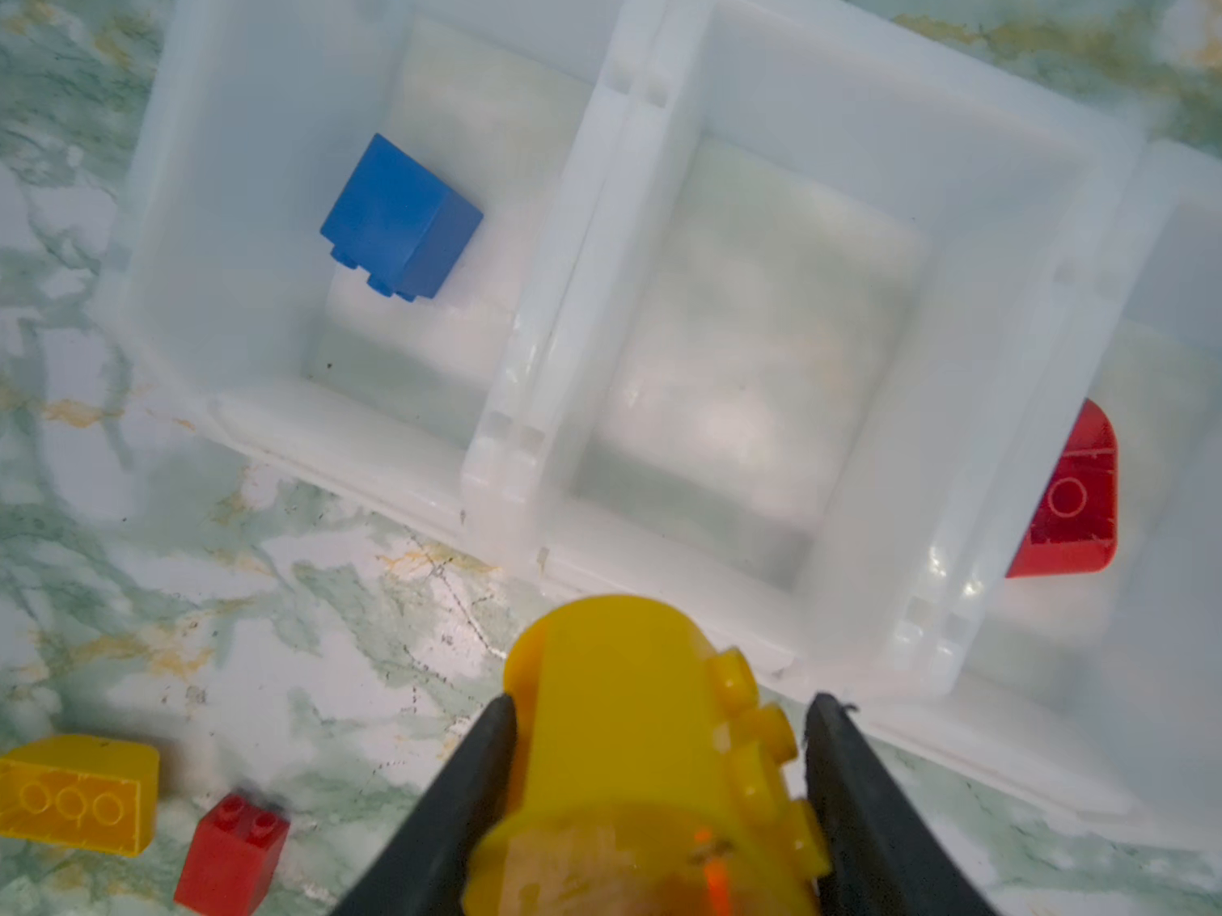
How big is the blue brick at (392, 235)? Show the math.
Physical span ≈ 3.9 cm
Edge pixels: (368, 273), (432, 173)
Apparent span = √((432 - 368)² + (273 - 173)²) = 119 px
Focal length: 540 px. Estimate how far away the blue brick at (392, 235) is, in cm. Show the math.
Distance = focal length × physical span / apparent span = 540 × 3.9 / 119 = 17.7 cm
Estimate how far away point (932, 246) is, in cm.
20.7
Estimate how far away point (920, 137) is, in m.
0.152
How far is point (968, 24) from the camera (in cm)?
20.4
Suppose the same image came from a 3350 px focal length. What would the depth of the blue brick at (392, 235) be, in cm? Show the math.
Distance = focal length × physical span / apparent span = 3350 × 3.9 / 119 = 109.8 cm
